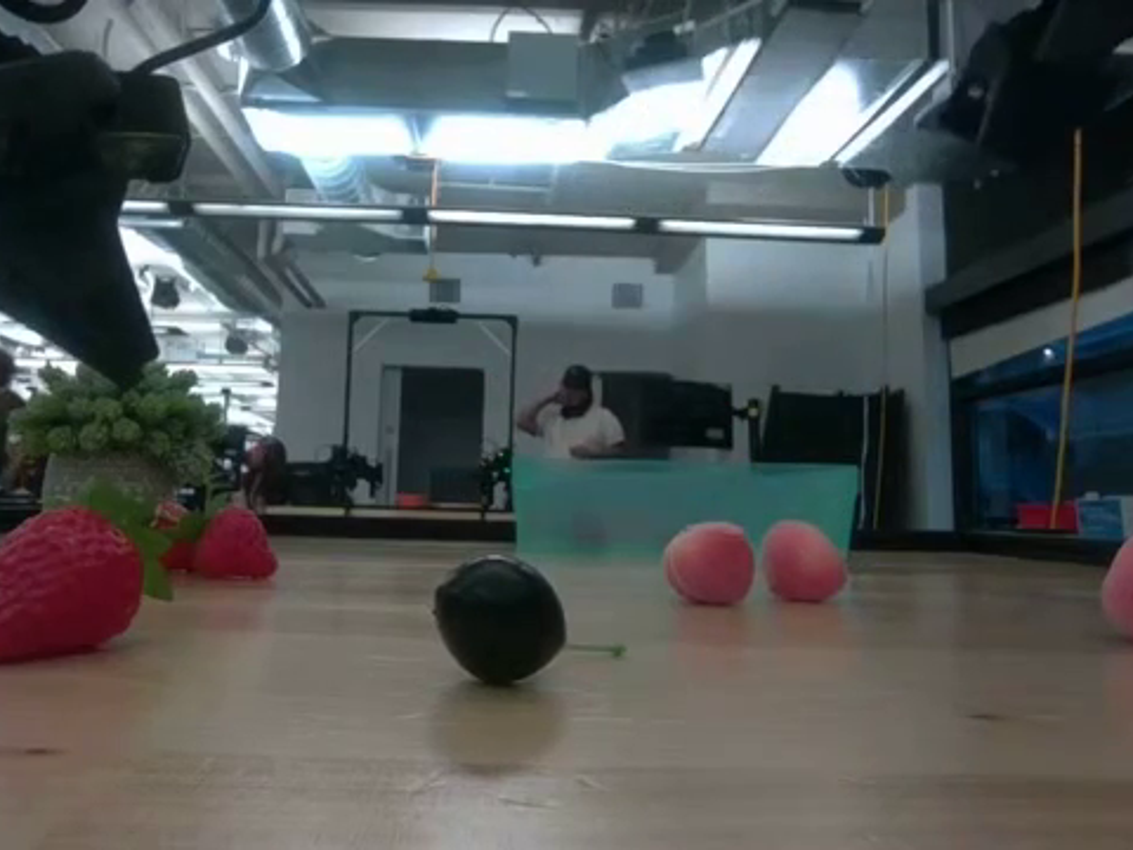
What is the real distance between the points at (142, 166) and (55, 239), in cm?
8.5
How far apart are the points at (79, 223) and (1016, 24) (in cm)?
41.4
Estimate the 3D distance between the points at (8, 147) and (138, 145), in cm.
6.8
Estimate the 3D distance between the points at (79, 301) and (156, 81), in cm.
11.7
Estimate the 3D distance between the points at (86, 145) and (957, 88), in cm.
39.2
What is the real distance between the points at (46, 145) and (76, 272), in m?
0.05
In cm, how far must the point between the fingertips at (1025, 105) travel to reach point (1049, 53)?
2.2
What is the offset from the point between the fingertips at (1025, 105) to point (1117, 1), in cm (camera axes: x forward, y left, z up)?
-2.3, -1.5, 2.5
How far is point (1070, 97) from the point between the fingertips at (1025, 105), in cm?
4.8
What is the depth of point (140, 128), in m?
0.35
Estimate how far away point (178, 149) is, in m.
0.37
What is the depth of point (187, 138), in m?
0.36
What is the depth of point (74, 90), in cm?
27.0
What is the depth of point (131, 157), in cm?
36.9
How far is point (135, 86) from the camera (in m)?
0.35
